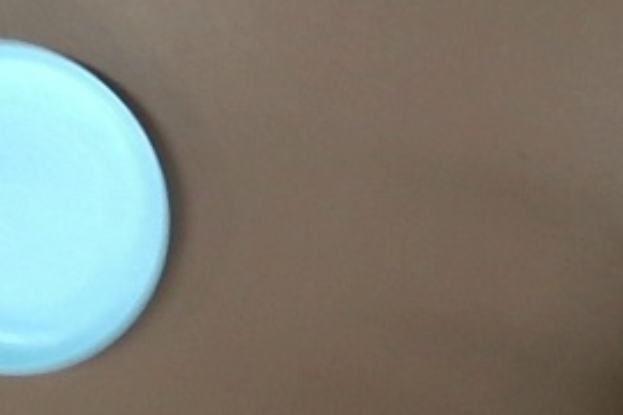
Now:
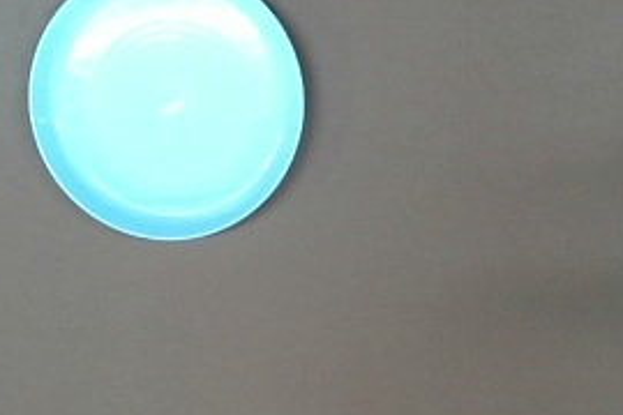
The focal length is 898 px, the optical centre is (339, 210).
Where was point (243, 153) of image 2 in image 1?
[74, 291]
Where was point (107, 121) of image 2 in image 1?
out of view
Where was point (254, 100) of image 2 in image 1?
[107, 238]
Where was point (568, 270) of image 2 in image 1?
out of view
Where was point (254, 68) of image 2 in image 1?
[119, 203]
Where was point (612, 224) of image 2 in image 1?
out of view
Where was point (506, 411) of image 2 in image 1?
out of view
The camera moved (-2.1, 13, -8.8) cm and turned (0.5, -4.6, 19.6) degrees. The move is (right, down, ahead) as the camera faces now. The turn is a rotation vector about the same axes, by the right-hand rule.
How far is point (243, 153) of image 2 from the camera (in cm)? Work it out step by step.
In image 1: (74, 291)
Lens distortion: small
With the camera's turn undone = (74, 291) rotated by (-0.5, 4.6, -19.6) degrees = (192, 368)
Shift in y = 368 - 153 = 215 px
Pixels from centre = 368 - 210 = 158 px
Depth = (focal length * move down - pixels from centre * move ahead) / shift = (898 * 13 - 158 * (-8.8)) / 215 = (11674 - (-1390.4)) / 215 = 13064.4 / 215 = 60.8 cm
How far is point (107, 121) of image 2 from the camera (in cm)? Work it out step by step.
In image 1: out of view, so can't triangulate
Depth: about 60.7 cm
